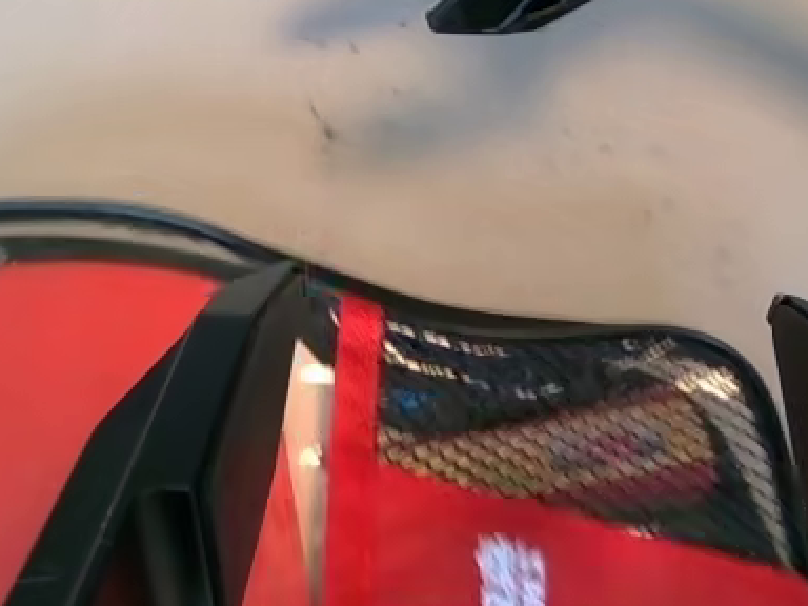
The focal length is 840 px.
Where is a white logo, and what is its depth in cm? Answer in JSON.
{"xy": [503, 569], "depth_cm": 19.0}
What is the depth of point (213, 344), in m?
0.097
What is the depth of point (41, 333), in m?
0.205
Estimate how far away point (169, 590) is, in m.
0.083
